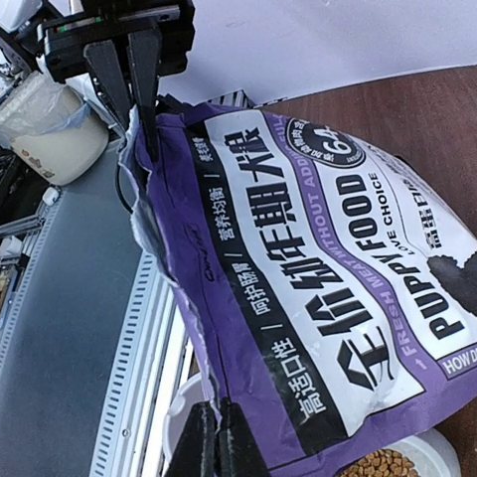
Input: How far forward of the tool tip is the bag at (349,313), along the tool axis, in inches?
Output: 2.2
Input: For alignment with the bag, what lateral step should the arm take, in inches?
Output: 2.4 right
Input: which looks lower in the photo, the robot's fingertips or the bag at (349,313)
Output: the robot's fingertips
